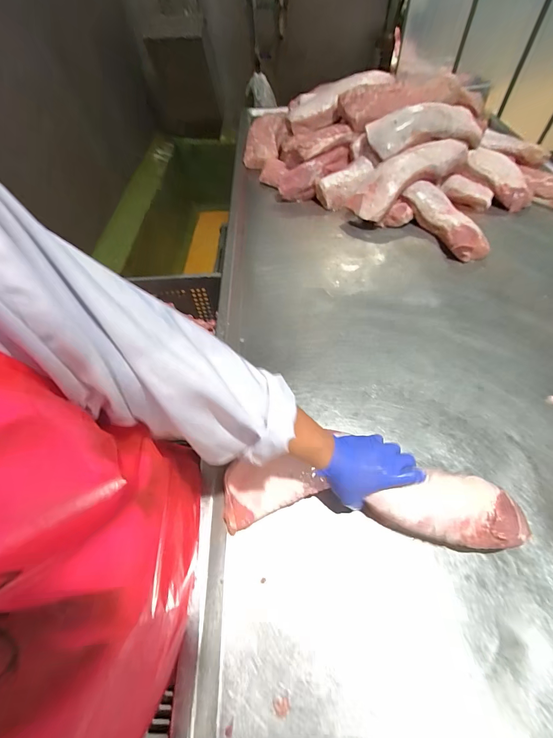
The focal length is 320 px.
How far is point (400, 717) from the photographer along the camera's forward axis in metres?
0.371

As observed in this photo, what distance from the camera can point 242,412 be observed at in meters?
0.335

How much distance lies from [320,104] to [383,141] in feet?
0.934

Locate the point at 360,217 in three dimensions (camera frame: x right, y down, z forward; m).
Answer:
(0.255, -0.459, 0.955)

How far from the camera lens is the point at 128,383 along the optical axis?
0.844 feet

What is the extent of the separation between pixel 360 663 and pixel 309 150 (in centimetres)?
122.9

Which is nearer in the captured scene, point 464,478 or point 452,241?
point 464,478

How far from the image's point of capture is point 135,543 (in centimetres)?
28.0

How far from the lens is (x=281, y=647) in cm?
41.6

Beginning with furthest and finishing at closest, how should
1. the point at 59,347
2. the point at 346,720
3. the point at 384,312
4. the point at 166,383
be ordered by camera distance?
1. the point at 384,312
2. the point at 346,720
3. the point at 166,383
4. the point at 59,347

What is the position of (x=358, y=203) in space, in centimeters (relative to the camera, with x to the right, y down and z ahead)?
(24.5, -49.5, 94.8)

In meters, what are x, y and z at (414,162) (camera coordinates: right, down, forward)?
(0.414, -0.619, 0.946)

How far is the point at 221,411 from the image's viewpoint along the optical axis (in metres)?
0.316

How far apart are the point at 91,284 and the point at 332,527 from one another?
0.475 m

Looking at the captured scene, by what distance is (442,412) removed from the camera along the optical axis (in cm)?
60.6

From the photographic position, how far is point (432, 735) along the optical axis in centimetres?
36.5

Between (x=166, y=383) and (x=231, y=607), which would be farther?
(x=231, y=607)

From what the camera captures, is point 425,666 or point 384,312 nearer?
point 425,666

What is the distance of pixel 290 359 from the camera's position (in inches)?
27.21

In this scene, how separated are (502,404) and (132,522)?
661mm

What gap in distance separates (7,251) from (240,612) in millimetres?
490

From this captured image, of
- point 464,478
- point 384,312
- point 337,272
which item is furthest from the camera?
point 337,272

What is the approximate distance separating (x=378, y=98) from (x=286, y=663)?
142.3cm
